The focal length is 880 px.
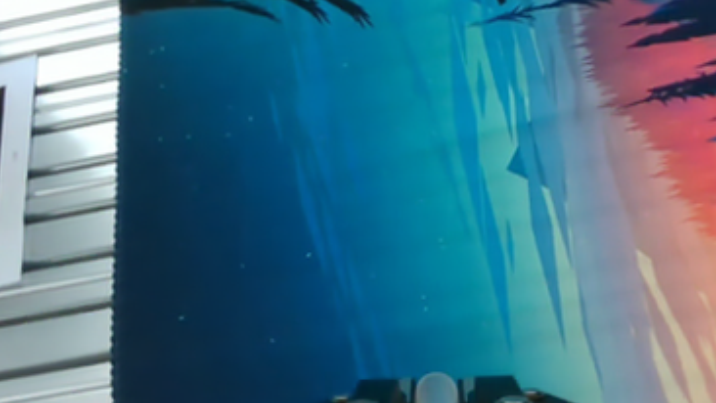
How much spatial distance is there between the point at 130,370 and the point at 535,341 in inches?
10.84

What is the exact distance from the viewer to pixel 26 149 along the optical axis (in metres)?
0.737

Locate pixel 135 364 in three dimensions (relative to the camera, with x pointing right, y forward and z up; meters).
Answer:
(-0.150, 0.626, -0.111)

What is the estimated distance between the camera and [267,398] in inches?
23.29

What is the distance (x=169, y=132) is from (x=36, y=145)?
112 mm

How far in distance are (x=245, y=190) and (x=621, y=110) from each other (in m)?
0.283

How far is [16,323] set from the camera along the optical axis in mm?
665

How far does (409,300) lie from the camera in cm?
59.7

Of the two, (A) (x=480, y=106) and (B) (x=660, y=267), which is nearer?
(B) (x=660, y=267)

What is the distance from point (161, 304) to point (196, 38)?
23.5 centimetres

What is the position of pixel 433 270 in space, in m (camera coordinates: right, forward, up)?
(0.051, 0.603, -0.047)

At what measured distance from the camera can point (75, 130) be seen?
735 millimetres

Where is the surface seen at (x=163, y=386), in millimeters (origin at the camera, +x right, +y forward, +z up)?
(-129, 614, -123)

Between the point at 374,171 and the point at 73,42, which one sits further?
the point at 73,42

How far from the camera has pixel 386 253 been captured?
24.31 inches

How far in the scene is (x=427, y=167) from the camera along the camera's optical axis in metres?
0.640

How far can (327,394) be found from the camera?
582 millimetres

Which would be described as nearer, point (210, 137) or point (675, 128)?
point (675, 128)

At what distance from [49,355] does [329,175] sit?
0.755ft

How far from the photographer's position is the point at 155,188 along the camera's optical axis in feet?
2.262

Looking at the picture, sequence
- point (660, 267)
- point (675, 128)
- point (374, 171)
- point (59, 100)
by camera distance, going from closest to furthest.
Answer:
point (660, 267) → point (675, 128) → point (374, 171) → point (59, 100)

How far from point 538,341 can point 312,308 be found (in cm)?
15.6

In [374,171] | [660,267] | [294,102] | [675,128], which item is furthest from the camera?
[294,102]
